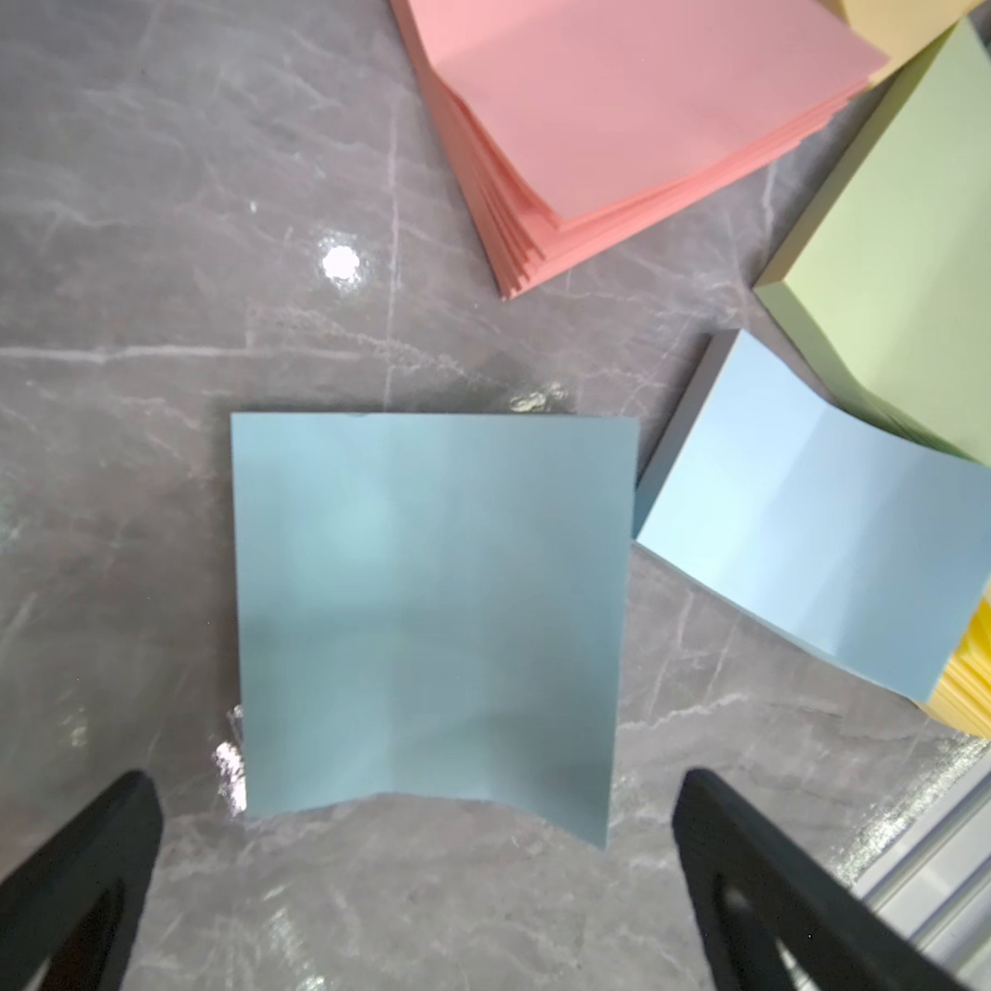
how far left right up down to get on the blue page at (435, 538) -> Move 0.1in to the right and 1.1in up.
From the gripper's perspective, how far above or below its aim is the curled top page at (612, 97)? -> 4.0in up in the wrist view.
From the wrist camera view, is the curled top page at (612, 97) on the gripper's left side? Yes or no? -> No.
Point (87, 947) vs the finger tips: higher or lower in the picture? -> In the picture, point (87, 947) appears lower than the finger tips.
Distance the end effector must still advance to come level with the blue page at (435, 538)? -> Close to 1.3in.
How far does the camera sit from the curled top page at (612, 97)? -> 4.0in, roughly.
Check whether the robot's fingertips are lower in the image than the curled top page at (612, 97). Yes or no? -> Yes.
